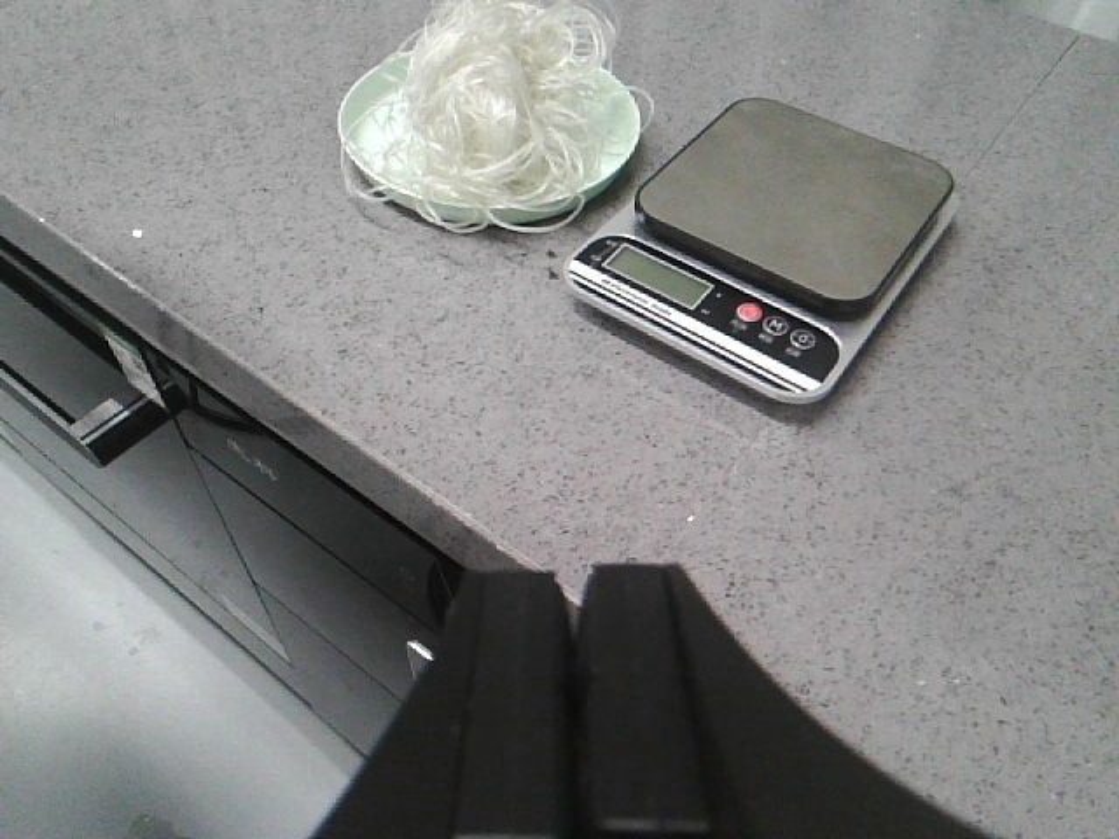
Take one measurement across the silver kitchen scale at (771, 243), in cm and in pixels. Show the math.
Real span ~ 14.1 cm
Opposite edges: (653, 176), (893, 301)
Span in pixels = sqrt((893 - 653)**2 + (301 - 176)**2) = 271 px
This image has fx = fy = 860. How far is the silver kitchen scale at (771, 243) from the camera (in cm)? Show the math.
Depth = focal length * real span / span in pixels = 860 * 14.1 / 271 = 44.7 cm
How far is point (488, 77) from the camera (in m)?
0.466
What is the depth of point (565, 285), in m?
0.465
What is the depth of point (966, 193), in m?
0.533
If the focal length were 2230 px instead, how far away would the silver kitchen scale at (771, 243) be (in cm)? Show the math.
Depth = focal length * real span / span in pixels = 2230 * 14.1 / 271 = 116.0 cm
